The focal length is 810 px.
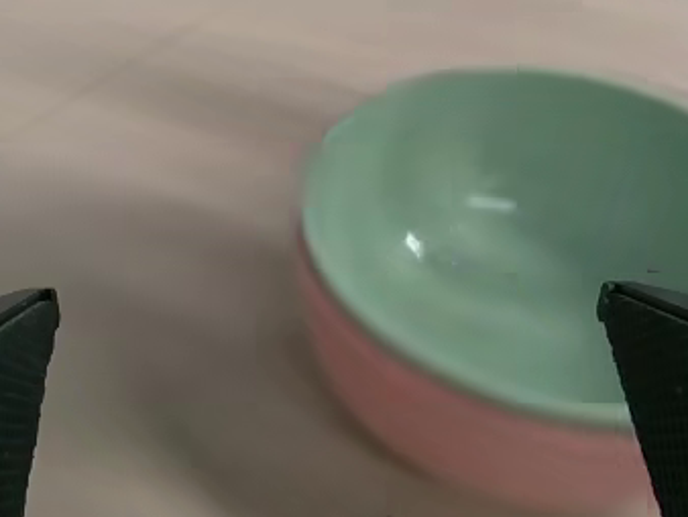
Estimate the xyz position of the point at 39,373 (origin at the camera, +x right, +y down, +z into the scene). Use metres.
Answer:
(-0.037, 0.014, 0.094)

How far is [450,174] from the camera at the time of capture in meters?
0.279

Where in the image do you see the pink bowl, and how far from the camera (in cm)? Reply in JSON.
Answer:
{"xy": [461, 434], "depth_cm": 18.4}

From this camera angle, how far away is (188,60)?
0.440 metres

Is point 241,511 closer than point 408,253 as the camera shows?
Yes

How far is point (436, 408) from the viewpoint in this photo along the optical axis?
0.181 metres

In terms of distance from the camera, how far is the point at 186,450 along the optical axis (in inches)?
8.80

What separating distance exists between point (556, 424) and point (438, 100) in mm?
128

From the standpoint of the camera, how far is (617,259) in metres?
0.267

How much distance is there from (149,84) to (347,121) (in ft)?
0.663

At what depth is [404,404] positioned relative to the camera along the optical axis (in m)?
0.188

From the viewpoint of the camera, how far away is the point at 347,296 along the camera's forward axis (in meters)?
0.179

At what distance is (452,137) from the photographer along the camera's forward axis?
0.272 m

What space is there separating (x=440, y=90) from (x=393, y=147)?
0.076ft

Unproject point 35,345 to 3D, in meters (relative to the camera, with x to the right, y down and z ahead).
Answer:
(-0.036, 0.010, 0.092)

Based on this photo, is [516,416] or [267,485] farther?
[267,485]

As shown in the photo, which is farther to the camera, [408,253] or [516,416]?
[408,253]

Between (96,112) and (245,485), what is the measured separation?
226 mm
